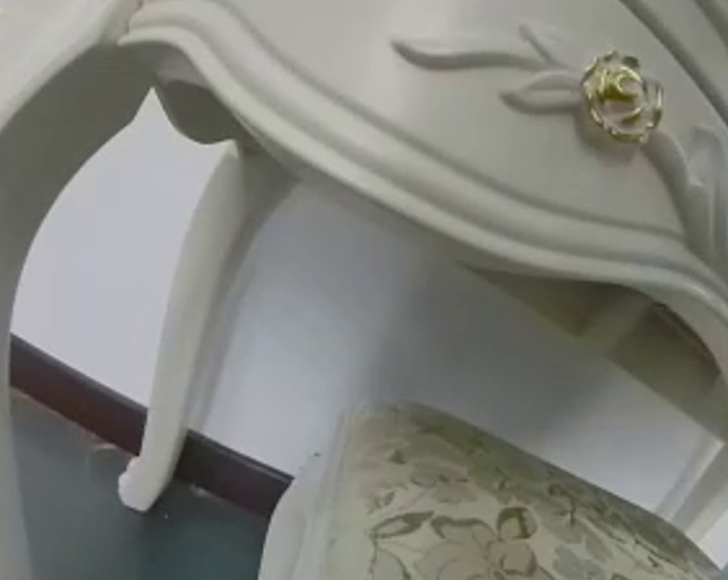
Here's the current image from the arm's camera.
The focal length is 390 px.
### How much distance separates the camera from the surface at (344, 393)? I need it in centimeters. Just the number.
58.8

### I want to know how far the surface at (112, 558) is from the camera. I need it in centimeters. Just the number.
40.5

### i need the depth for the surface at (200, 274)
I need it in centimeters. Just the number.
45.3

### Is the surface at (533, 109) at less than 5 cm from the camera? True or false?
false

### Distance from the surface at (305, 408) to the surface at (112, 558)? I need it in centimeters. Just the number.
35.9

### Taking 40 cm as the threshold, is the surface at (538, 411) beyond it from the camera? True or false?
true

